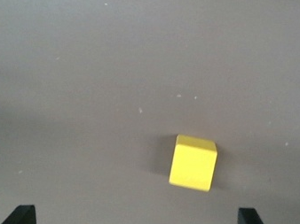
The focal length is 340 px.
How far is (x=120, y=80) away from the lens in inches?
17.62

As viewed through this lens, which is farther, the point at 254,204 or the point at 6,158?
the point at 6,158

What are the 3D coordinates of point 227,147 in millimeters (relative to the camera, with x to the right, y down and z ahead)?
(101, 46, 446)

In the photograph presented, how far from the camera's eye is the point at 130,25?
432mm

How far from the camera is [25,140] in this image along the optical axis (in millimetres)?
482

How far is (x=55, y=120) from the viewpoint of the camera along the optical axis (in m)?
0.470

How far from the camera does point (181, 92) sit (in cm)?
44.0

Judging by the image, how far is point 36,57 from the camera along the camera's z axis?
0.457 m

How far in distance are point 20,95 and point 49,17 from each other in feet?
0.373

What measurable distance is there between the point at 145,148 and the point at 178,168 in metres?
0.064

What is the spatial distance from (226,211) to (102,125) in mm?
201

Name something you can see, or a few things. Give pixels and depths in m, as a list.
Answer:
- block (192, 164): 0.410 m

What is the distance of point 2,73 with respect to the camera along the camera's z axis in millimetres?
468

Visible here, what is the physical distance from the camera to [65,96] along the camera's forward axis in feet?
1.517

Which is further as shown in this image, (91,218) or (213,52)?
(91,218)

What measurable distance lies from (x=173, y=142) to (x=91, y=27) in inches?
7.22

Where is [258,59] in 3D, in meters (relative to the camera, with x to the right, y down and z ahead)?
(0.135, -0.065, 0.419)
